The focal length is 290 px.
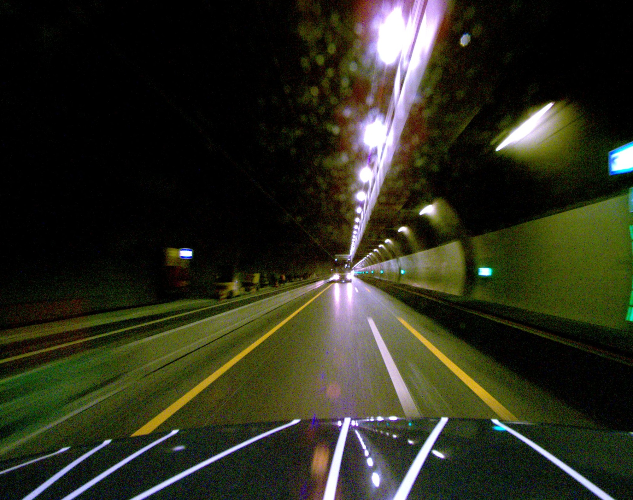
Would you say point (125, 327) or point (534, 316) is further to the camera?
point (125, 327)

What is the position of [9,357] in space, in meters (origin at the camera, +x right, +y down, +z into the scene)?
(-6.61, 2.38, 6.87)

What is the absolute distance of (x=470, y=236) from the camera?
13178mm

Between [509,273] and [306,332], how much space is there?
826cm

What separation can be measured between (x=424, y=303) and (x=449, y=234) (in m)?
4.90

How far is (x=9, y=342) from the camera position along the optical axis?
837 centimetres

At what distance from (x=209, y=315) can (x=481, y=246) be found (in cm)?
1217

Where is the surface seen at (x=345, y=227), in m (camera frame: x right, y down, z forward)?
(4.47, -3.17, 42.11)

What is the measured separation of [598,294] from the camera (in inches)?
248

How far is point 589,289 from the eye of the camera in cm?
656

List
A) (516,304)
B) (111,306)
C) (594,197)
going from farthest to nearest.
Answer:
(111,306) → (516,304) → (594,197)

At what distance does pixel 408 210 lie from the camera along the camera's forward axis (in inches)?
748

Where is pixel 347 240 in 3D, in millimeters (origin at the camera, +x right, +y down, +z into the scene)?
(6489, -1831, 58645)

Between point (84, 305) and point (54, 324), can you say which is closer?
point (54, 324)

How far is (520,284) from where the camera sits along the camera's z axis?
31.4 ft

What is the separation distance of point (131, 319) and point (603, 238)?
15493 mm

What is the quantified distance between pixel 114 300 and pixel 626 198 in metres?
17.9

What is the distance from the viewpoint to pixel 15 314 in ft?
32.7

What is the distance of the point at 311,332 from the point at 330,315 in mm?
3106

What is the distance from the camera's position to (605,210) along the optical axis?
603 centimetres

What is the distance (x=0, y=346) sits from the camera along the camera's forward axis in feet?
26.6

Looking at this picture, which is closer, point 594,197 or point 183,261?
point 594,197

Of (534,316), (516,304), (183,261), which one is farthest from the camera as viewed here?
(183,261)
